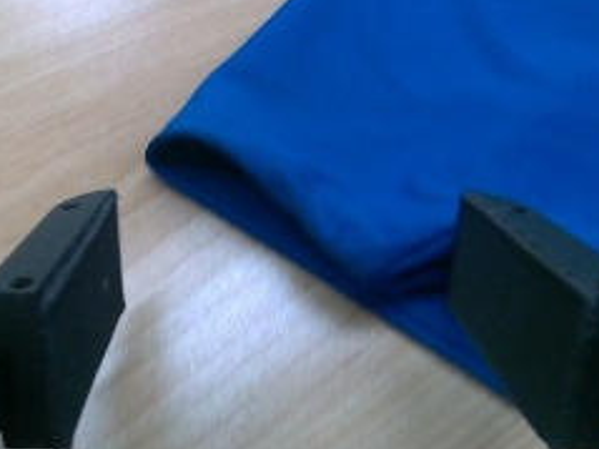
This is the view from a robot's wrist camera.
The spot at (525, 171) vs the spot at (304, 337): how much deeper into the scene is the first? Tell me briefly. by 2.3 cm
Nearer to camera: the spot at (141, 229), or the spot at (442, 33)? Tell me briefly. The spot at (141, 229) is nearer.
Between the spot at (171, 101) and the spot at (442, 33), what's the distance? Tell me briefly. It comes to 8.5 cm.
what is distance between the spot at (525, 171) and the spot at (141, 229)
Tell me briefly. Straight line: 9.7 cm.
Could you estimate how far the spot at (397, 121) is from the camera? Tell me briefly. The spot at (397, 121) sits about 15.0 cm away.
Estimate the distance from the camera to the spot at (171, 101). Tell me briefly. It's about 14.8 cm away.
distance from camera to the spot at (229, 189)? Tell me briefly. 13.4 cm from the camera.
